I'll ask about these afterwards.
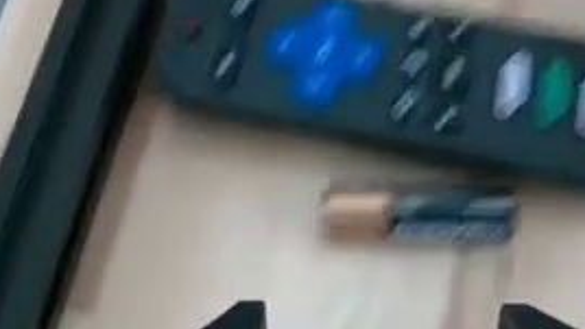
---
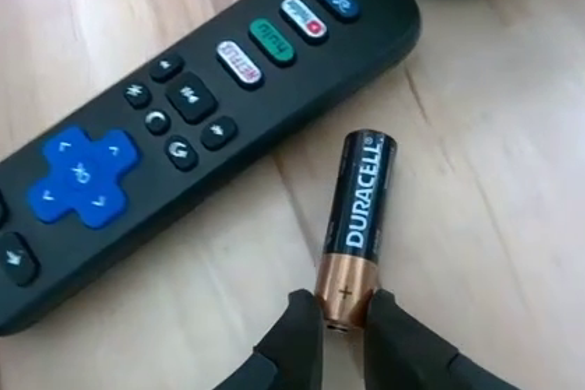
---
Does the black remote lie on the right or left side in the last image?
left
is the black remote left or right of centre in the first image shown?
right
